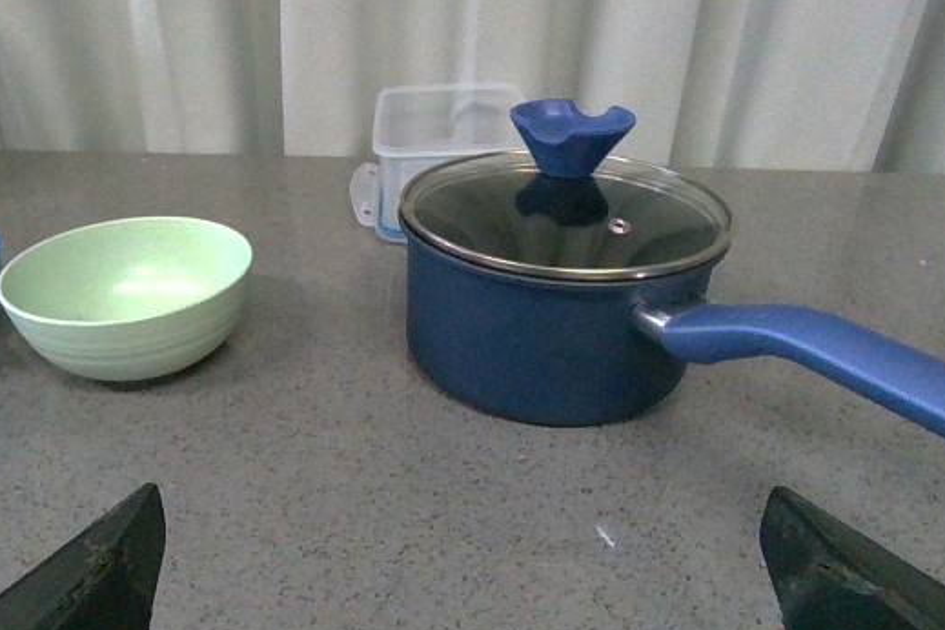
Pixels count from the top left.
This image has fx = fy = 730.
Prompt: How far must I push the gripper forward so the fingertips line up with the green bowl at (132, 297)? Answer in a sentence.
Response: The forward offset of the green bowl at (132, 297) from the gripper's fingertips along the gripper's axis is 0.320 metres.

Prompt: How far to go forward till I'm level with the long blue handle at (905, 379)? Answer in a sentence.
Response: Measured along the approach axis, the fingertips are short of the long blue handle at (905, 379) by 0.116 metres.

Prompt: sideways offset the long blue handle at (905, 379) vs gripper
Answer in a sentence.
Response: The horizontal offset in the image from the tool tip to the long blue handle at (905, 379) is 0.155 metres right.

Prompt: Does reaching the green bowl at (132, 297) mean moving the hand left or right? Answer in a sentence.
Response: To grasp the green bowl at (132, 297), the jaws have to slide left.

